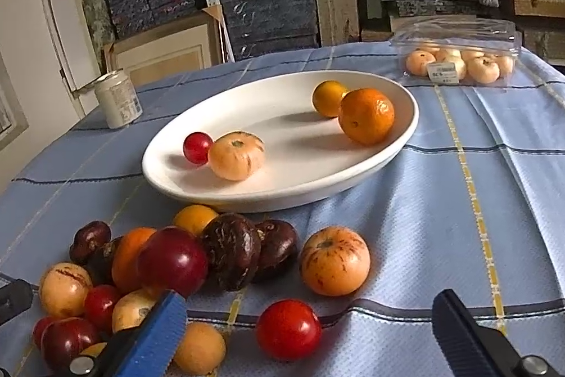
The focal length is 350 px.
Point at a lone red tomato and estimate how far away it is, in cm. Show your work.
Position in the image: (288, 329)
Endpoints: (270, 305), (306, 357)
Size in pixels = √((306 - 270)² + (357 - 305)²) = 63 px
Actual size ≈ 3.0 cm
Depth = focal length · actual size / size in pixels = 350 · 3.0 / 63 = 16.7 cm
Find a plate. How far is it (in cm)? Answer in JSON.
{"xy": [269, 192], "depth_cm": 21.3}
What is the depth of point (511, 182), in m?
0.238
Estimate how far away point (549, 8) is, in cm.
87.7
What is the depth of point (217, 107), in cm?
39.5
